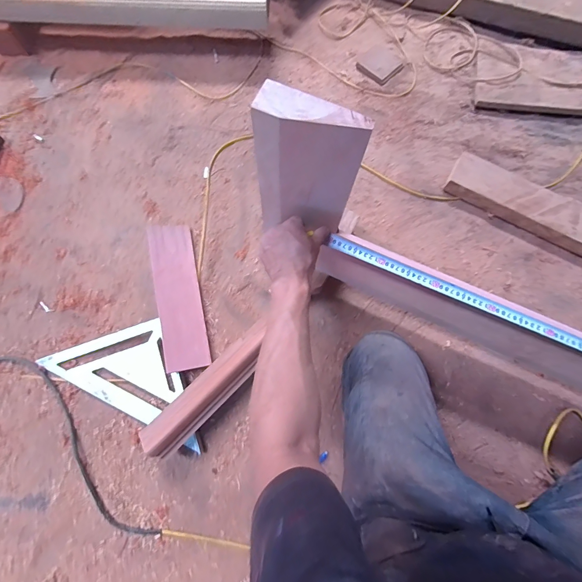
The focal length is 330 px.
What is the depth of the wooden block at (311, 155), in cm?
46.3
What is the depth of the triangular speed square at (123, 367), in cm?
70.9
